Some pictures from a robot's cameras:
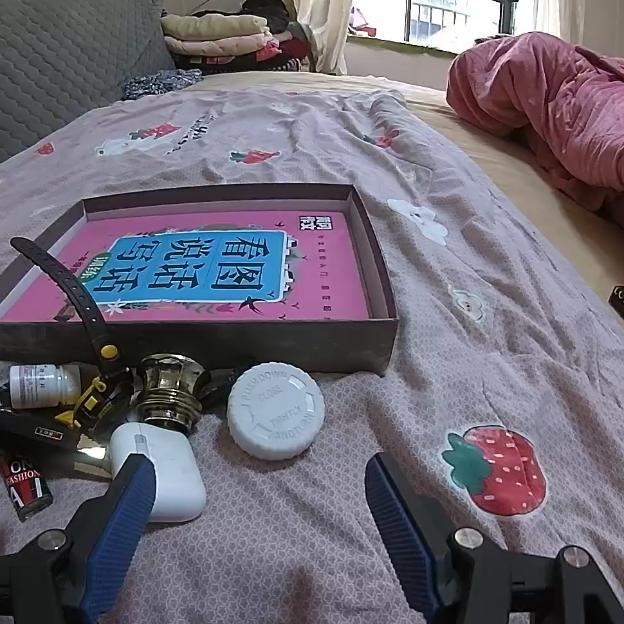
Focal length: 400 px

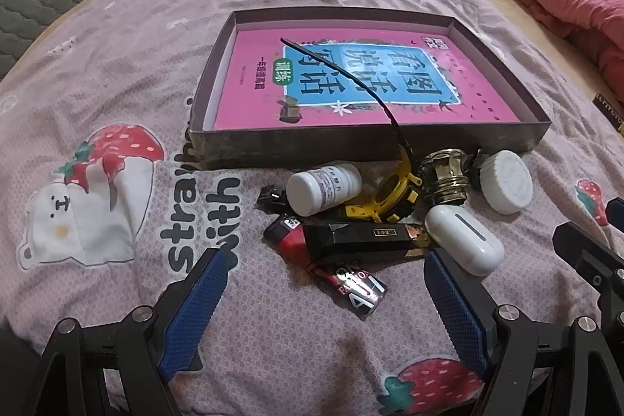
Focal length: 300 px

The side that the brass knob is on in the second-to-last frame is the left.
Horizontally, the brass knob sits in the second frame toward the right.
